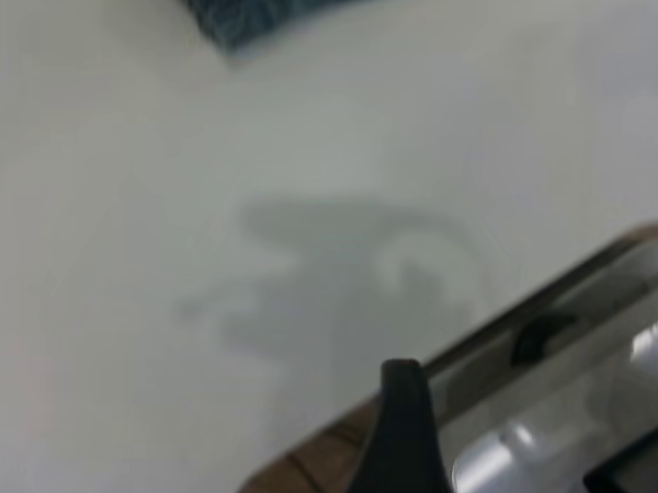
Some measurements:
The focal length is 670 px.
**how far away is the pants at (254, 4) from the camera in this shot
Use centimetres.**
Roughly 37.9 centimetres.

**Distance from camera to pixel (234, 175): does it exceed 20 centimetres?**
Yep.

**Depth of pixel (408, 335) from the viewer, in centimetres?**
Roughly 39.3 centimetres.

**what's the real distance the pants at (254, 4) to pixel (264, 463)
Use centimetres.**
Roughly 26.0 centimetres.

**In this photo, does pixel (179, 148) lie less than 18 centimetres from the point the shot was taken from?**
Nope.

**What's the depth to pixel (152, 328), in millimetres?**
Roughly 383 millimetres.

